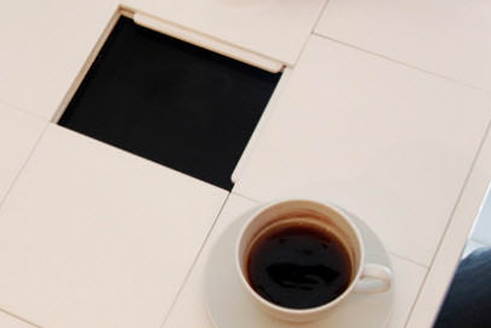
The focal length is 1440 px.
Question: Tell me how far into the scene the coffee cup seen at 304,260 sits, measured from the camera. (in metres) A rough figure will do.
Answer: 1.14 metres

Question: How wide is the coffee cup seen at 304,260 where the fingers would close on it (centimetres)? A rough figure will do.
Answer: 10 centimetres

